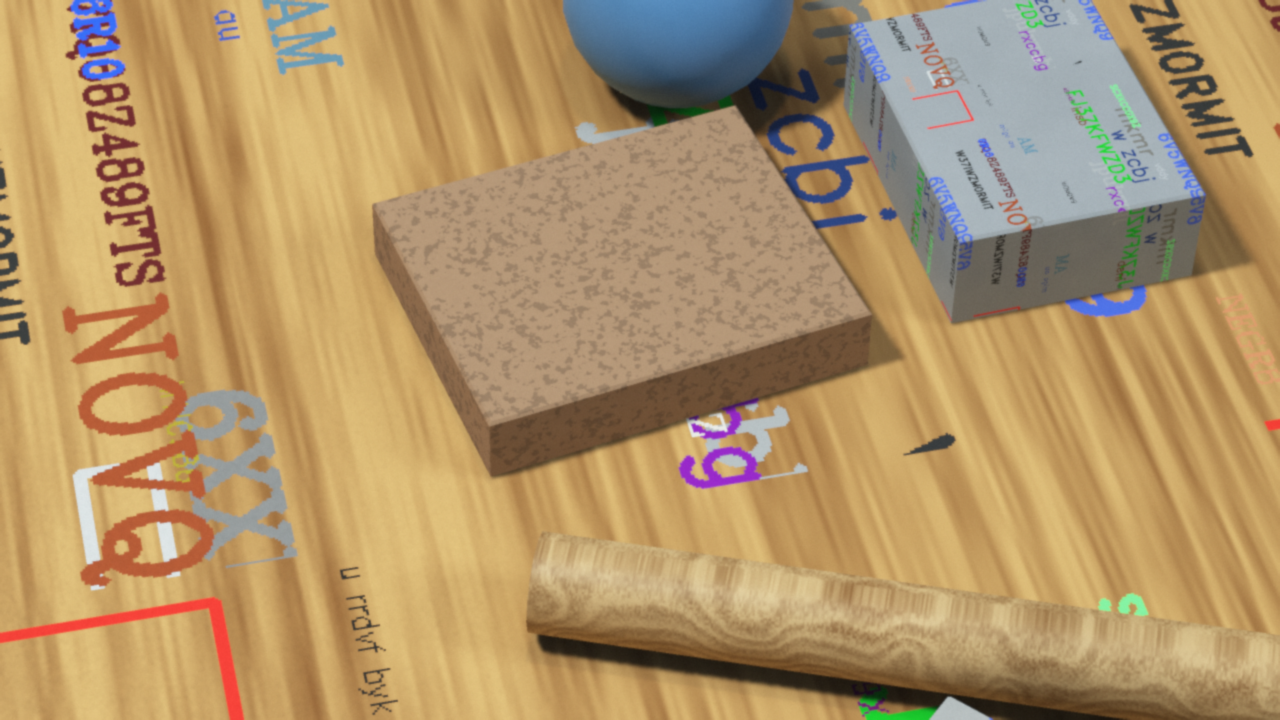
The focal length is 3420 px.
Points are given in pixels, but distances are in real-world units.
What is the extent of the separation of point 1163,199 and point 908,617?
0.155 m

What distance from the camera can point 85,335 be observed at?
0.890 metres

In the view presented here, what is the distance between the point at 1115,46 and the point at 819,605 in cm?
21.2

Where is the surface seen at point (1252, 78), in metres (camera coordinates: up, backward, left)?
(0.080, -0.967, -0.173)

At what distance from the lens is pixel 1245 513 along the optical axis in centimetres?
85.3

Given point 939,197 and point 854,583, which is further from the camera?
point 939,197

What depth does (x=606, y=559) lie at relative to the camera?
80.6 cm

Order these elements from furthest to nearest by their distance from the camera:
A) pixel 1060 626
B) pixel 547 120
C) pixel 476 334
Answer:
pixel 547 120 → pixel 476 334 → pixel 1060 626

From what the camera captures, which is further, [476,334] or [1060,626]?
[476,334]

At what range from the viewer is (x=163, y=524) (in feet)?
2.773

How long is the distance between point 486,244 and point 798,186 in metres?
0.097

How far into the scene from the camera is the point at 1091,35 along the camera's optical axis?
3.058 feet

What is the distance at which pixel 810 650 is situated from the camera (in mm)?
798

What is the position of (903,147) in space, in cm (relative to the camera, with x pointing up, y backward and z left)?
(5.6, -90.8, -7.0)

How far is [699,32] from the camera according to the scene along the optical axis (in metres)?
0.913

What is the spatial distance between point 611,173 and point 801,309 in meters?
0.070

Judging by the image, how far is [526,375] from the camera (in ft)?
2.804
